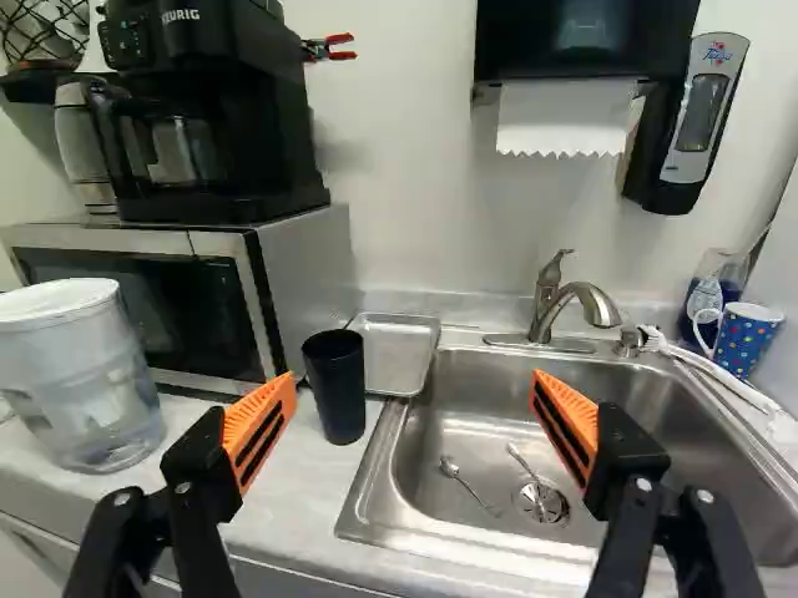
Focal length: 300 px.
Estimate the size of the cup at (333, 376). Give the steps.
Actual size ≈ 17.9 cm
Endpoints: (332, 331), (336, 444)
Apparent size = sqrt((336 - 332)^2 + (444 - 331)^2) = 113 px
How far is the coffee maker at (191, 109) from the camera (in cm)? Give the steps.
Actual size ≈ 35.2 cm
Endpoints: (95, 125), (305, 92)
Apparent size = sqrt((305 - 95)^2 + (125 - 92)^2) = 213 px
Distance = focal length * actual size / apparent size = 300 * 35.2 / 213 = 49.6 cm
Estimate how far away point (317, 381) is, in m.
0.429
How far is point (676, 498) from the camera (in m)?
0.103
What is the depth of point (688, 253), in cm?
67.2
